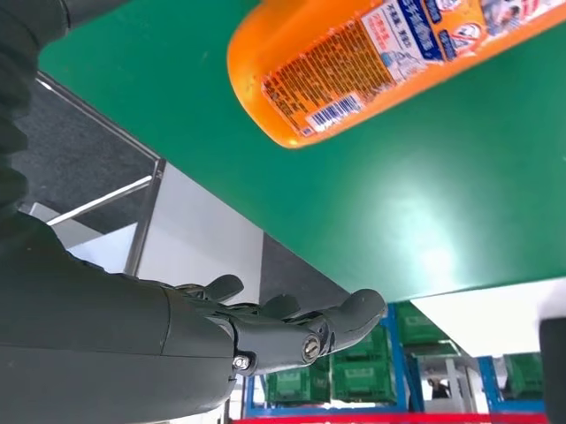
Comparing the spot at x=225, y=85 with the spot at x=289, y=97, the nearer to the camera is the spot at x=289, y=97.
The depth at the spot at x=380, y=27 is 7 inches.
When the spot at x=385, y=26 and the barcode at x=328, y=109 are compared by distance to the camera, the closer is the spot at x=385, y=26.
